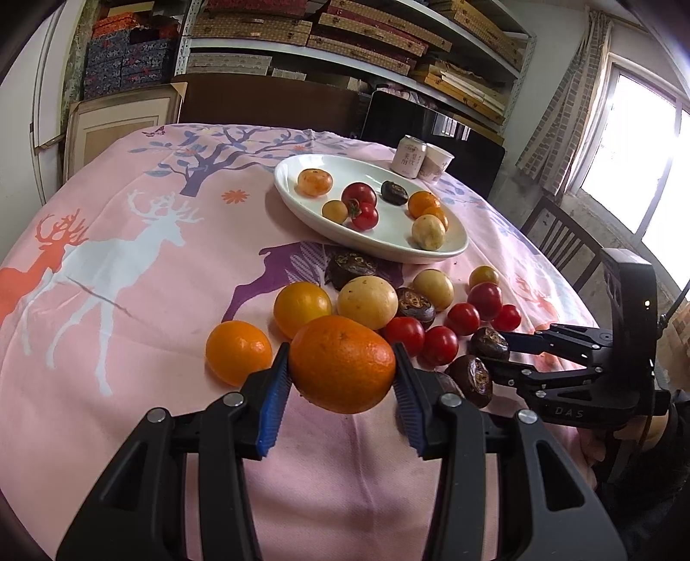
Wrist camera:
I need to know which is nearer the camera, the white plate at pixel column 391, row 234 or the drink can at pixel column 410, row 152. The white plate
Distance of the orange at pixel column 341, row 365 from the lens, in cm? Approximately 9.5 cm
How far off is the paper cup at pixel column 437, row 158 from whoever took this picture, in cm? Approximately 52.8 cm
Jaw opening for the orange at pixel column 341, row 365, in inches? Approximately 1.7 in
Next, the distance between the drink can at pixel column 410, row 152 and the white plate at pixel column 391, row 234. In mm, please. Approximately 321 mm
